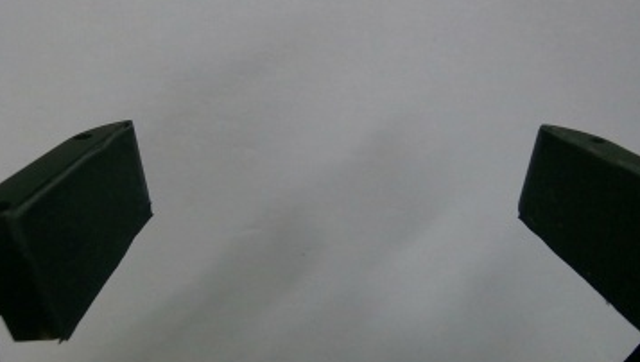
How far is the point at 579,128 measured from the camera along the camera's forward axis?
7.01 inches

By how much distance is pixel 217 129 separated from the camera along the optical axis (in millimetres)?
165

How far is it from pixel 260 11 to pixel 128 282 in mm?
136

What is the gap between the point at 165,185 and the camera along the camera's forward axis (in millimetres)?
155

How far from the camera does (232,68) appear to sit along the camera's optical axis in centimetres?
17.7

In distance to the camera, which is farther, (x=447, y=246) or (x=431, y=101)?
(x=431, y=101)

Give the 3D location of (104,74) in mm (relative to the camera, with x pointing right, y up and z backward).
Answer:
(-97, 48, -171)

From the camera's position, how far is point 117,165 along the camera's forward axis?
0.255 feet

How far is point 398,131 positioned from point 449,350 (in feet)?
0.290

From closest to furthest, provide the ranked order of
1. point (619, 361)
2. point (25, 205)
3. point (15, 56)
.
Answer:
point (25, 205)
point (619, 361)
point (15, 56)

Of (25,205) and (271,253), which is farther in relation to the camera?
(271,253)

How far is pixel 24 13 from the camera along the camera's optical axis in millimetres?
180

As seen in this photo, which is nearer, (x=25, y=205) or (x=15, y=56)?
(x=25, y=205)

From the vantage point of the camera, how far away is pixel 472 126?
17.5 cm

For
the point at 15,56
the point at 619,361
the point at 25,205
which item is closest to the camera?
the point at 25,205

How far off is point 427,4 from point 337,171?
105 millimetres

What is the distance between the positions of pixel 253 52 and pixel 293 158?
0.188 ft

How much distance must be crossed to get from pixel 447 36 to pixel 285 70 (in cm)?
8.2

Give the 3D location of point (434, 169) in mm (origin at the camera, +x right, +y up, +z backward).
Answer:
(48, 5, -166)

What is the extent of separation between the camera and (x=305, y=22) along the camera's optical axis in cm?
18.9

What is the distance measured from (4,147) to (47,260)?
0.433ft

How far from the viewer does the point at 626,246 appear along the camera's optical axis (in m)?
0.064

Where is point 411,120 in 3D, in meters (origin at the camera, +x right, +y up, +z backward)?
(0.041, 0.027, -0.173)
